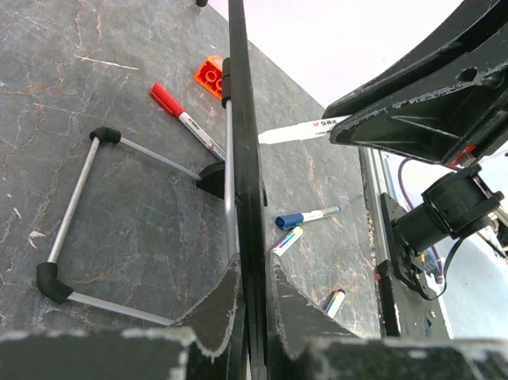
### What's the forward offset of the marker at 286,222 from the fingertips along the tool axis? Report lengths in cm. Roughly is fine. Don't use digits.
seventeen centimetres

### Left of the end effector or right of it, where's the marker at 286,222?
right

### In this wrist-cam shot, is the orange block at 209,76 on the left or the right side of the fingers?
left

